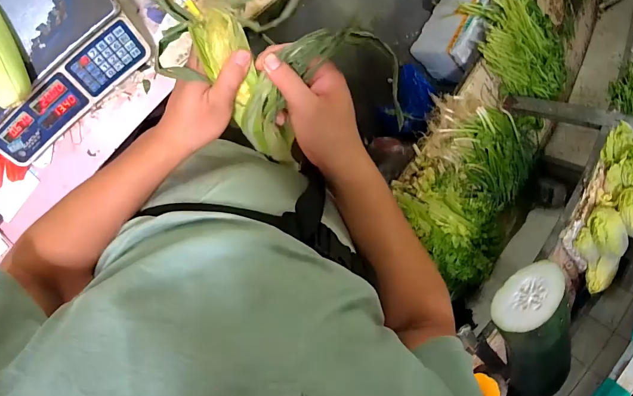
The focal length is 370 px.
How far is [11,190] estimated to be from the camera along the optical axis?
52.0cm

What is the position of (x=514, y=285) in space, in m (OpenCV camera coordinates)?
(0.459, 0.212, 0.740)

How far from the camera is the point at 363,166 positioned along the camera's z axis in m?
0.375

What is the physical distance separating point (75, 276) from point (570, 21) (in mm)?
2033

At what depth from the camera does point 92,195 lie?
33.2 cm

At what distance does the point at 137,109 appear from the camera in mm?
584

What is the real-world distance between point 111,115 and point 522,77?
53.33 inches

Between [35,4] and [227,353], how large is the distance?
54.6 cm

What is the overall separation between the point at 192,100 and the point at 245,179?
99mm

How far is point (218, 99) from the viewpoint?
13.44 inches

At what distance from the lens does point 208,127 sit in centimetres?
36.0

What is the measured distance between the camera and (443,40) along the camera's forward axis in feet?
4.716

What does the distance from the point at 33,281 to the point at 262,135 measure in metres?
0.300

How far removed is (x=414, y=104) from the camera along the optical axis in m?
1.604

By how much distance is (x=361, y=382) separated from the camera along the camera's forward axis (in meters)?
0.216

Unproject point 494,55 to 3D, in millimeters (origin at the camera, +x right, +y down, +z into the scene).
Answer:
(657, -469, 1127)

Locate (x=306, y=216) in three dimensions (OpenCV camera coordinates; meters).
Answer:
(-0.009, 0.017, 0.347)
